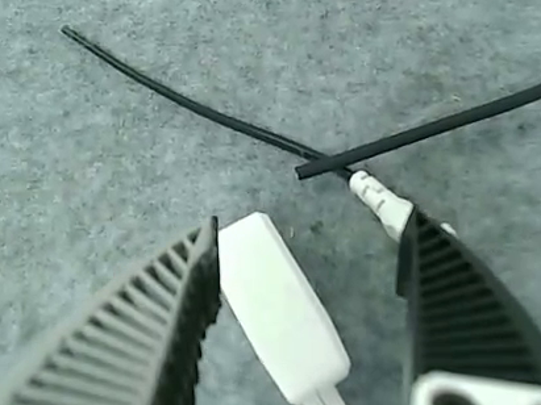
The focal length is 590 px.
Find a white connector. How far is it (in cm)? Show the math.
Pixel: (286, 322)
Edges: (251, 341), (319, 302)
Span in pixels = sqrt((319 - 251)**2 + (341 - 302)**2) = 78 px
True span ~ 2.1 cm
Distance = focal length * true span / span in pixels = 590 * 2.1 / 78 = 15.9 cm
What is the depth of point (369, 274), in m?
0.187
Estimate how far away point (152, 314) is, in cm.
9.5
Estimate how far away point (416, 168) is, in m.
0.203
